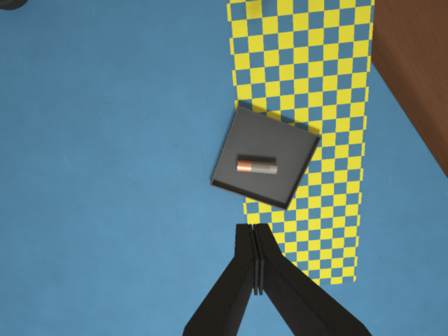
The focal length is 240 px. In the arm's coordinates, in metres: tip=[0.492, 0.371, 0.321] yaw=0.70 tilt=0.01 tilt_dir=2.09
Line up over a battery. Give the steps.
Battery: pixel (256, 166)
Spot straight below the gripper: (233, 144)
Gap right in the image ≈ 0.038 m
Gap up in the image ≈ -0.034 m
Image right, in the arm's axes = (cos(yaw), sin(yaw)) = (cos(0.70), sin(0.70)) = (0.765, 0.644)
Image up, in the arm's axes = (-sin(yaw), cos(yaw)) = (-0.644, 0.765)
Move = gap right × image right + gap up × image up = 0.038 × (0.765, 0.644) + (-0.034) × (-0.644, 0.765) = (0.051, -0.002) m
Goal = tip + move = (0.492, 0.371) + (0.051, -0.002) = (0.543, 0.369) m
Length of the move = √(0.051² + (-0.002)²) = 0.051 m
Lined up to begin with (within 0.02 m)? 0.051 ≥ 0.02, so no
